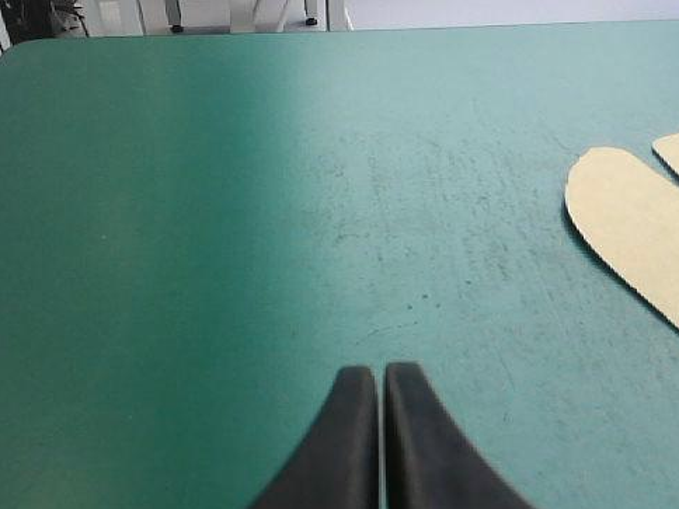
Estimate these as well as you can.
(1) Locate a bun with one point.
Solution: can't see any bun
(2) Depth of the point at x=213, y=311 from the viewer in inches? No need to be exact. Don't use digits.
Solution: sixteen inches
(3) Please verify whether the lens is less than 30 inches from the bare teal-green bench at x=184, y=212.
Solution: yep
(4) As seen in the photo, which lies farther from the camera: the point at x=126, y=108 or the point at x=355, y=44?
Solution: the point at x=355, y=44
